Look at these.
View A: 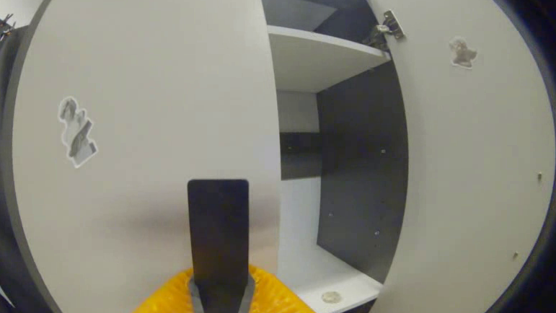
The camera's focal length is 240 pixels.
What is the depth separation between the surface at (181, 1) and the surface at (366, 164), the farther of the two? 269 millimetres
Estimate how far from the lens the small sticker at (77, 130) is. 129 millimetres
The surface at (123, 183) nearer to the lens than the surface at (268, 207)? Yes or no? yes
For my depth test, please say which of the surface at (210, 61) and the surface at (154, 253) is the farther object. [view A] the surface at (210, 61)
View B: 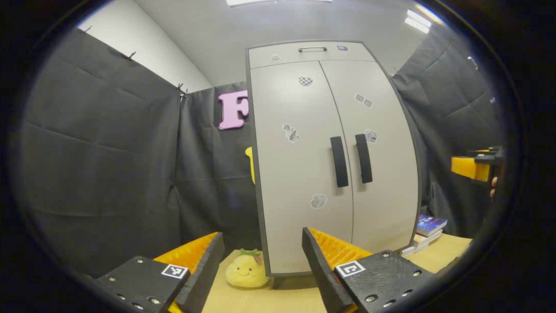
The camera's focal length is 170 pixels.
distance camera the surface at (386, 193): 405 millimetres
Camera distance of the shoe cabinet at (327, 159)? 454 millimetres
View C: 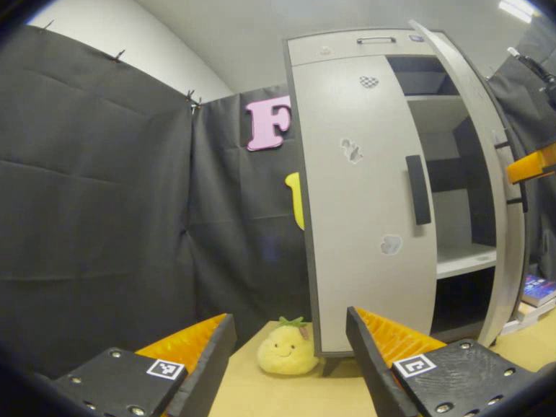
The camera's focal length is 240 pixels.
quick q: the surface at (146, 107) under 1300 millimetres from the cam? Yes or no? yes
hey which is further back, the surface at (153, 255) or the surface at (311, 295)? the surface at (153, 255)
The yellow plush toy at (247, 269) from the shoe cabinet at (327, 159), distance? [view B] 522 millimetres
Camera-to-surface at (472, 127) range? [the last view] 465 millimetres
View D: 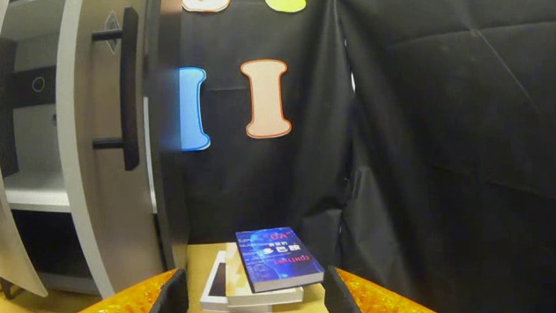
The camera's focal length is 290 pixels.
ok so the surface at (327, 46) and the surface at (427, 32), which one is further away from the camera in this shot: the surface at (327, 46)
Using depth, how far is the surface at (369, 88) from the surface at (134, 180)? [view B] 1214 millimetres
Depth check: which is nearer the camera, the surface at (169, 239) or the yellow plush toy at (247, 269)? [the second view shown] the yellow plush toy at (247, 269)
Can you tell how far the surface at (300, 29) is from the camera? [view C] 1614 millimetres
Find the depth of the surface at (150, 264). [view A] 145 millimetres
